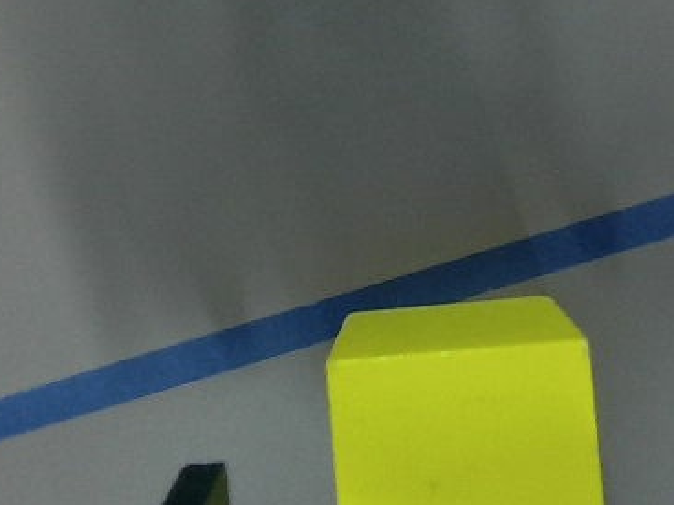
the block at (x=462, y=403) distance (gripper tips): 1.5 centimetres
